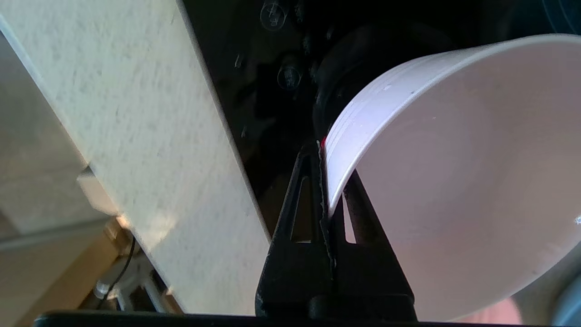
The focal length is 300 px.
spatial distance the pale pink dish at (454, 172) to the spot at (470, 244) ... 4.7 cm
camera depth of the pale pink dish at (454, 172) ... 18.5 cm
the spot at (545, 245) distance to camera ... 16.2 cm
the spot at (444, 207) vs the spot at (501, 117) nearer ... the spot at (501, 117)
